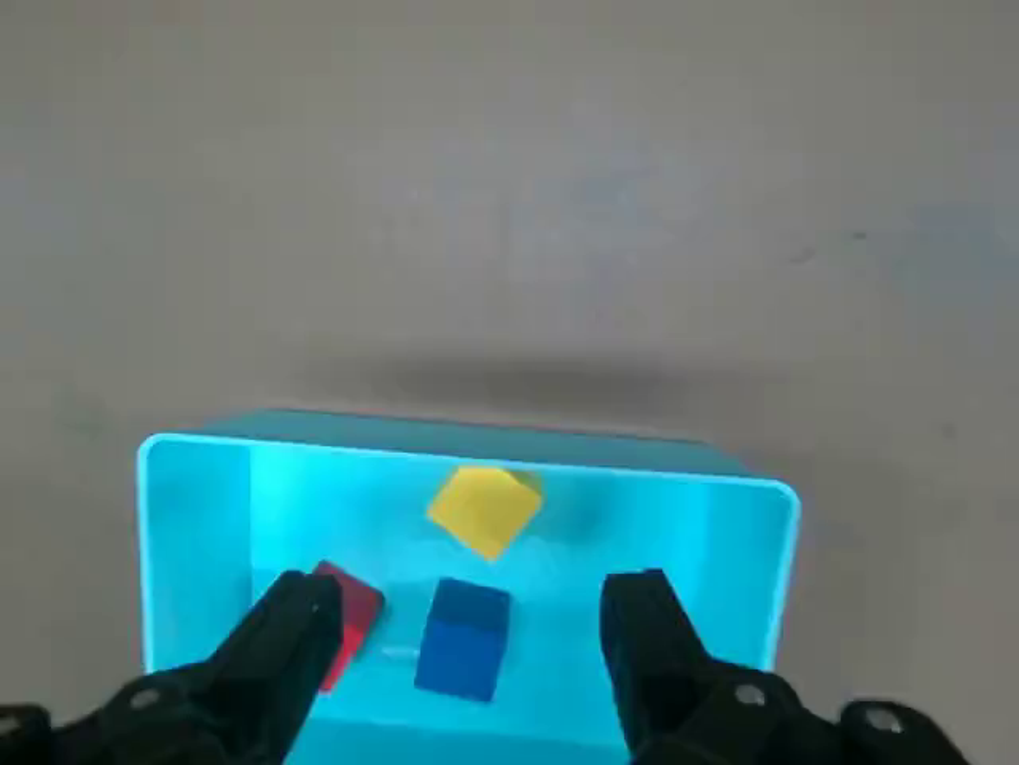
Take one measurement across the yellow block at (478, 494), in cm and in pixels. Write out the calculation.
Real span ≈ 4.9 cm
Endpoints: (452, 474), (522, 527)
Span in the image = √((522 - 452)² + (527 - 474)²) = 88 px
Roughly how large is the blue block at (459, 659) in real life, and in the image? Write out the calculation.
Real span ≈ 4.6 cm
Endpoints: (421, 652), (498, 668)
Span in the image = √((498 - 421)² + (668 - 652)²) = 79 px
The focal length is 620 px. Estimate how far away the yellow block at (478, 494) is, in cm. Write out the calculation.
Distance = focal length × real span / span in the image = 620 × 4.9 / 88 = 34.5 cm
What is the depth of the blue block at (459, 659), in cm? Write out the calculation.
Distance = focal length × real span / span in the image = 620 × 4.6 / 79 = 36.1 cm
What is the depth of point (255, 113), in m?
0.359
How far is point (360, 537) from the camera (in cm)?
40.3
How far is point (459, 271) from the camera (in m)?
0.372
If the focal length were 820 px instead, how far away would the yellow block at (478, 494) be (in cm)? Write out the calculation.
Distance = focal length × real span / span in the image = 820 × 4.9 / 88 = 45.7 cm
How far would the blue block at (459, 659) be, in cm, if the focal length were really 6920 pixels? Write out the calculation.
Distance = focal length × real span / span in the image = 6920 × 4.6 / 79 = 402.9 cm
